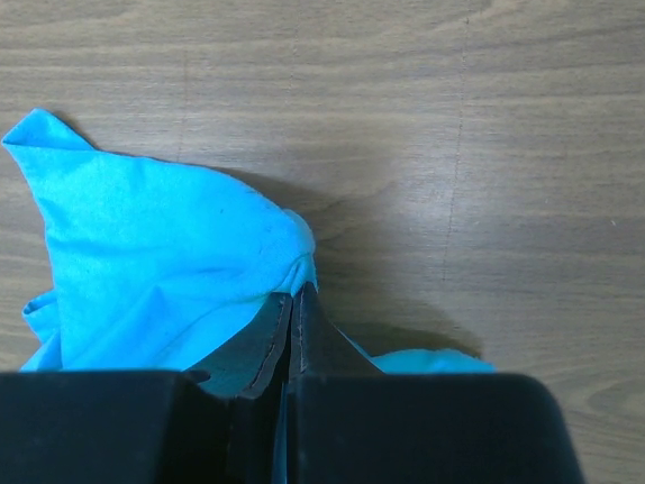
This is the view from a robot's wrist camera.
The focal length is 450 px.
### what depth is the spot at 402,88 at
0.182 meters.

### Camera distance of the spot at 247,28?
0.185 meters.

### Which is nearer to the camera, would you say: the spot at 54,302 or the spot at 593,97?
The spot at 593,97.

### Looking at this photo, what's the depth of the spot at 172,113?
0.192 meters.

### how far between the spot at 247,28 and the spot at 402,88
0.070 meters.

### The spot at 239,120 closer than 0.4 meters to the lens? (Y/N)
Y.

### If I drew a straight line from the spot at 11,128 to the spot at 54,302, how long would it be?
0.084 meters.

